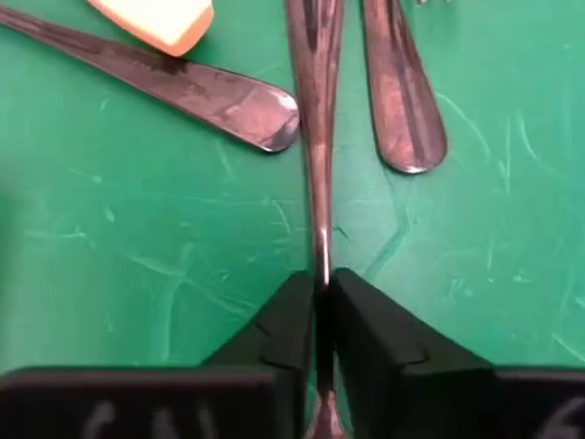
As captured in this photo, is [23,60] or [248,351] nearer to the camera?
[248,351]

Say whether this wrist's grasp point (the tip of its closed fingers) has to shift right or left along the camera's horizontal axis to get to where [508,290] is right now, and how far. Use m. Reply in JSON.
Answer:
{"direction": "right", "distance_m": 0.044}

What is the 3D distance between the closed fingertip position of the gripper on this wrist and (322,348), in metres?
0.02

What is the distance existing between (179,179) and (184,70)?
0.03 meters

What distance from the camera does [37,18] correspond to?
9.8 centimetres

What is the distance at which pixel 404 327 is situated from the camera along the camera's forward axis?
7.2 centimetres

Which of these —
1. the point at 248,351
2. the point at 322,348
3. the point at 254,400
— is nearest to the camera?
the point at 254,400

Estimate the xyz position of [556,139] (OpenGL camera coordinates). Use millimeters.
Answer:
(64, 19, -97)

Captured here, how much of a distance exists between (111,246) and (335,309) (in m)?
0.06

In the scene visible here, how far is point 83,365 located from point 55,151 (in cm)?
5.3

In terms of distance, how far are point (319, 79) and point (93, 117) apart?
58 millimetres

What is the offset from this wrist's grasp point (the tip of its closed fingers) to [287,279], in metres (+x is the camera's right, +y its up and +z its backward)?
(-0.009, 0.004, 0.014)

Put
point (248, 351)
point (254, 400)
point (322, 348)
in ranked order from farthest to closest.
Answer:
point (322, 348) → point (248, 351) → point (254, 400)

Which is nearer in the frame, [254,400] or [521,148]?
[254,400]

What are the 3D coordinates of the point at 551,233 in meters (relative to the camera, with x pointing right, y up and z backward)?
(0.062, -0.003, -0.096)

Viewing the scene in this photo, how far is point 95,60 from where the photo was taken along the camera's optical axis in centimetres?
9.8

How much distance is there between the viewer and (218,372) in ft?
0.11

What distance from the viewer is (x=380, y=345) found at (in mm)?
68

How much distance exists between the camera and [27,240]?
0.312 feet

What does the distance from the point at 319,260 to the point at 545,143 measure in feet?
0.21

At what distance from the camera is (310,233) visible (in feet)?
0.31

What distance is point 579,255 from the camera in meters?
0.10

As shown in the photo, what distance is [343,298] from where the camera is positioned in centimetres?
8.9

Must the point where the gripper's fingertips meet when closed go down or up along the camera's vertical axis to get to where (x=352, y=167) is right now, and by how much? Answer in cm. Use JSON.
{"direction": "up", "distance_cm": 3.1}

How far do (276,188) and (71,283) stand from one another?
0.181ft

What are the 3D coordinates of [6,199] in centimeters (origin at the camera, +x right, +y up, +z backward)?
(-7.1, 0.5, -9.6)
